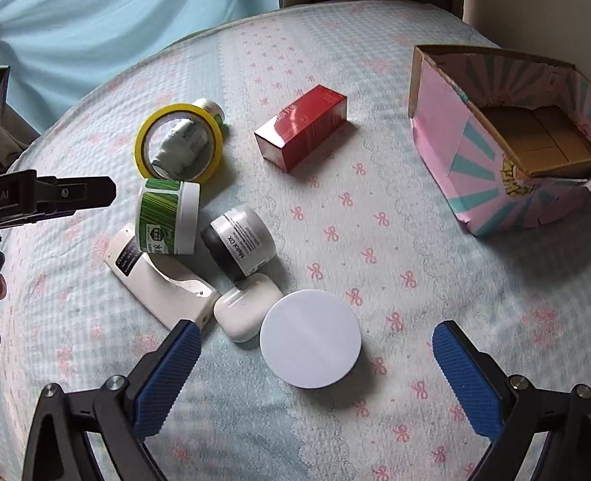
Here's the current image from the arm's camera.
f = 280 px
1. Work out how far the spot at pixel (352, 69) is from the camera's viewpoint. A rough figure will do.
34 cm
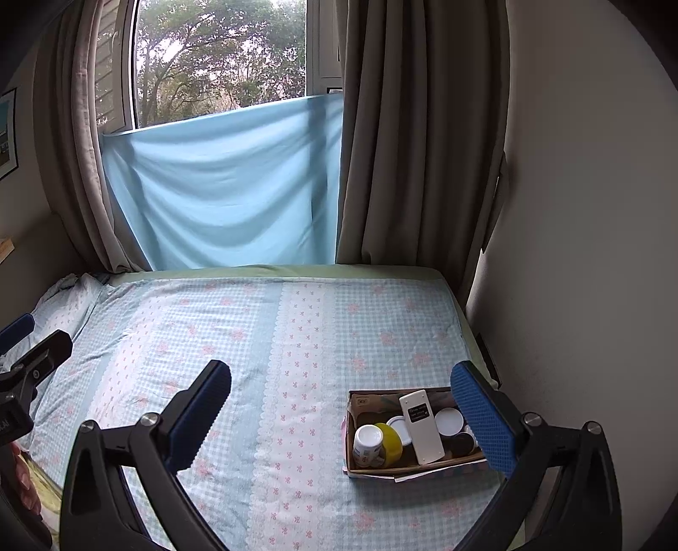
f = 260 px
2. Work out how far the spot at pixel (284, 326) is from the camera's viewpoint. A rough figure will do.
76 cm
